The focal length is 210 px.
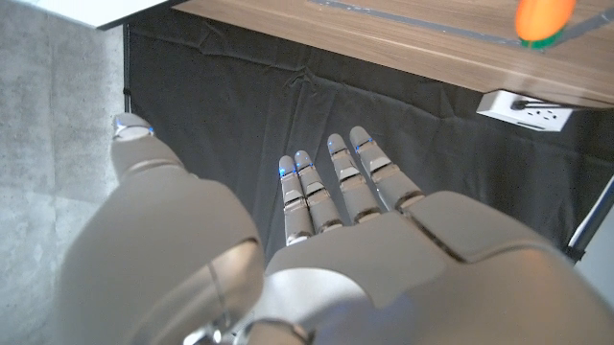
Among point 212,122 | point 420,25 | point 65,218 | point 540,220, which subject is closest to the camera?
point 420,25

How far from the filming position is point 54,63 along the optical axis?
71.4 cm

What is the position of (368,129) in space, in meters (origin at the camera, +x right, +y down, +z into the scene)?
(0.189, -0.126, 0.605)

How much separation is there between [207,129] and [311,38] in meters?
0.463

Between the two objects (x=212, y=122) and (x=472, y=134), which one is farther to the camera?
(x=212, y=122)

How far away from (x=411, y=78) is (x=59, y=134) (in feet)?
3.948

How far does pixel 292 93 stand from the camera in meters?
0.655

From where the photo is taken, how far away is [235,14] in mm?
578

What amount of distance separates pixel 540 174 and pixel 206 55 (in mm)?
974

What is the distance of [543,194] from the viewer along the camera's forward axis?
0.487m

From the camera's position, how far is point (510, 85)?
0.426 metres

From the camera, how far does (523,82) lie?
0.396 metres

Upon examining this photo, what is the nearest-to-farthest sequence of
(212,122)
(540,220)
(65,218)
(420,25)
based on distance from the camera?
1. (420,25)
2. (540,220)
3. (212,122)
4. (65,218)

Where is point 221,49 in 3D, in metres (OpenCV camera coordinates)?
(-0.268, -0.392, 0.705)

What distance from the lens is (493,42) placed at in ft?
1.012

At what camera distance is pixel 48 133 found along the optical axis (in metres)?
0.766

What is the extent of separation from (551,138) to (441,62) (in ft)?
0.982

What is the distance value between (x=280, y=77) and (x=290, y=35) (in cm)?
10.5

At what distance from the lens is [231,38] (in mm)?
687

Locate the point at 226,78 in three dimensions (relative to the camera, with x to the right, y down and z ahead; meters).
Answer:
(-0.253, -0.309, 0.716)

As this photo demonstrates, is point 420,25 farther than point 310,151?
No

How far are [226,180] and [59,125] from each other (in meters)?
0.635

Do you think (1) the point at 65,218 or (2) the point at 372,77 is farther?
(1) the point at 65,218
